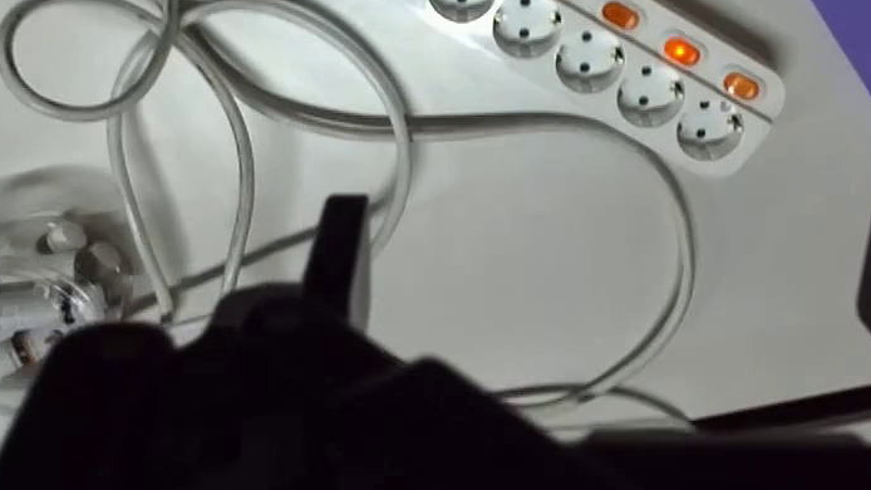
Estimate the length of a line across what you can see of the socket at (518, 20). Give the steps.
Actual size ≈ 3.8 cm
Endpoints: (498, 10), (556, 39)
Apparent size = sqrt((556 - 498)^2 + (39 - 10)^2) = 65 px
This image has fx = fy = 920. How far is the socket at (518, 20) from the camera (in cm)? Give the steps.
Depth = focal length * actual size / apparent size = 920 * 3.8 / 65 = 53.8 cm
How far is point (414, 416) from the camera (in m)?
0.090
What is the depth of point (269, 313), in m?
0.114
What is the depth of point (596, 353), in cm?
65.3
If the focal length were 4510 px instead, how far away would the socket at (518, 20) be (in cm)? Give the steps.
Depth = focal length * actual size / apparent size = 4510 * 3.8 / 65 = 263.7 cm
